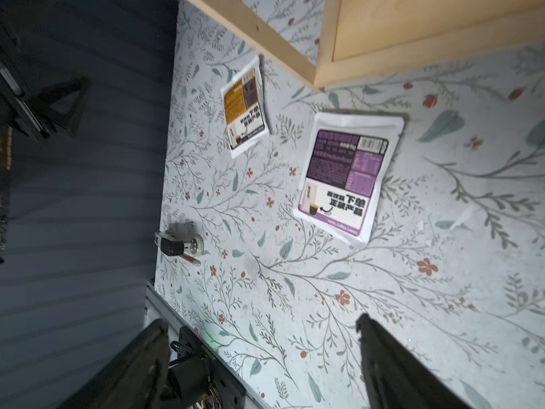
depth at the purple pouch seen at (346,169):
24.6cm
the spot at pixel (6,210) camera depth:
32.3cm
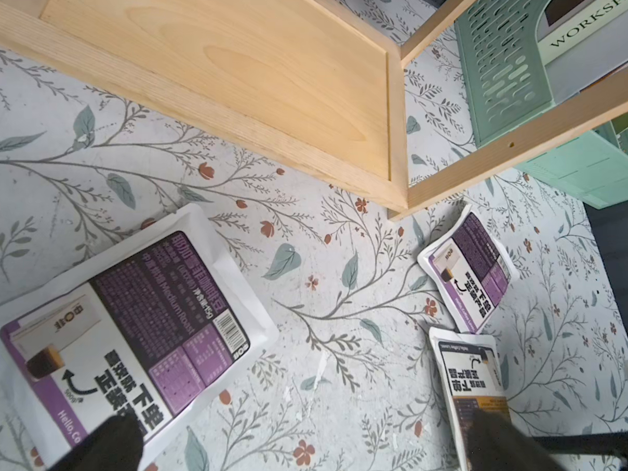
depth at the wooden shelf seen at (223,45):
24.3cm
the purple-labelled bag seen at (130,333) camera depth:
17.4cm
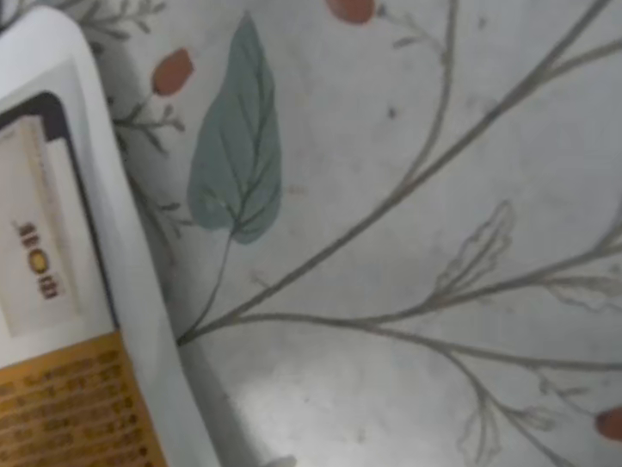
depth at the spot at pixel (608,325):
9.2cm
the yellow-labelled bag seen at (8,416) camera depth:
10.3cm
